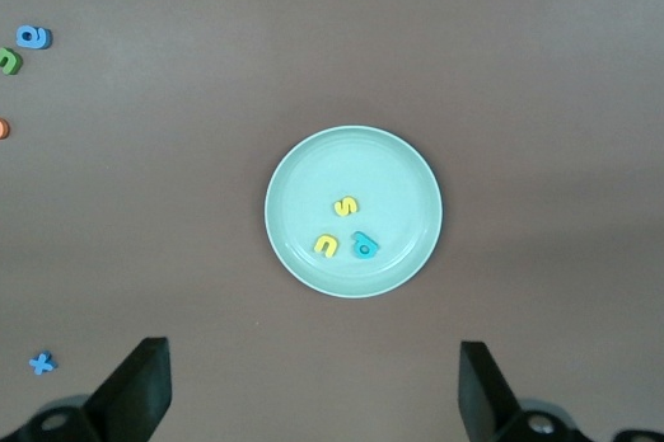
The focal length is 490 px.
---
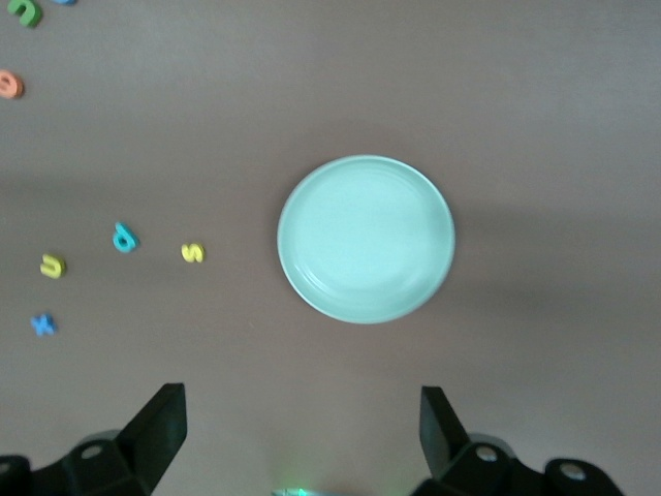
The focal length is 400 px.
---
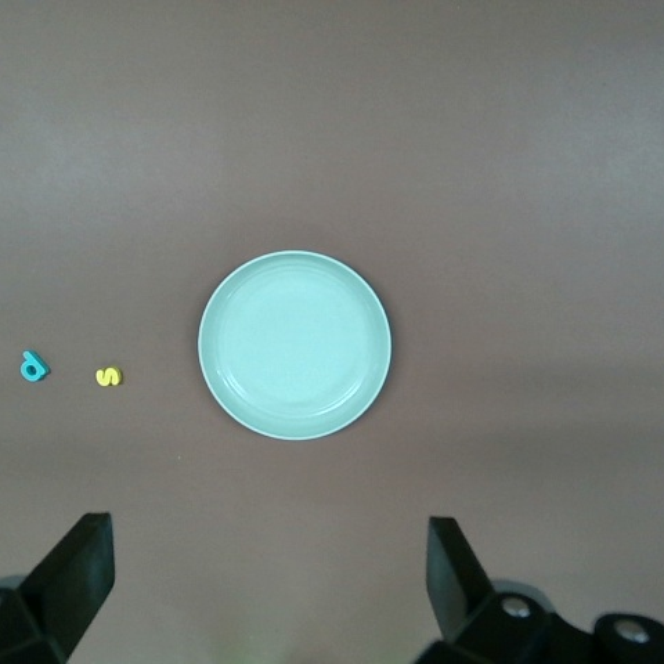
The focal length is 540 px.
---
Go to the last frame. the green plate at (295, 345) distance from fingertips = 16.1 inches.
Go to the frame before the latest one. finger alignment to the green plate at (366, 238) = Right by 2.1 inches, then up by 1.5 inches.
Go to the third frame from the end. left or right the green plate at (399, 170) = Right.
